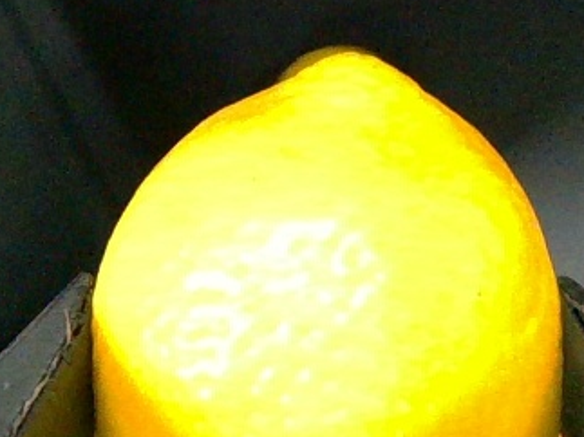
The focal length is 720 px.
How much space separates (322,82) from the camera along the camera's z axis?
98 millimetres

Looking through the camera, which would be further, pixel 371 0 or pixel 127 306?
pixel 371 0

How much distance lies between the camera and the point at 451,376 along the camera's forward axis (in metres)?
0.078

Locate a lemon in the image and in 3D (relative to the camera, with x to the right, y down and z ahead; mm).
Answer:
[331,315], at (4, 10, 78)

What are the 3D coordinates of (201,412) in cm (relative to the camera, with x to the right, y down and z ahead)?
(-1.0, 2.0, 7.8)

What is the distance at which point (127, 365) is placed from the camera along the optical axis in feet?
0.273

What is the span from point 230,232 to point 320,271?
11 millimetres

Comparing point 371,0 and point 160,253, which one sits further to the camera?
point 371,0

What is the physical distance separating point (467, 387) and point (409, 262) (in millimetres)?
14

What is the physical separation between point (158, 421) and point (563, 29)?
0.287 m

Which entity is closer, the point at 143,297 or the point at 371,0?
the point at 143,297

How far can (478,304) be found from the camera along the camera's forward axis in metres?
0.081

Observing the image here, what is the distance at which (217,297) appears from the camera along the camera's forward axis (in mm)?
80

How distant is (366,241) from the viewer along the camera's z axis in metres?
0.080

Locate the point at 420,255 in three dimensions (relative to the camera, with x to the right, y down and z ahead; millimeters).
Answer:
(14, 4, 80)

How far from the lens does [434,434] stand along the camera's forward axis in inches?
3.06

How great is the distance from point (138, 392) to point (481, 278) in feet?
0.132

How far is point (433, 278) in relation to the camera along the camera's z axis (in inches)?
3.14
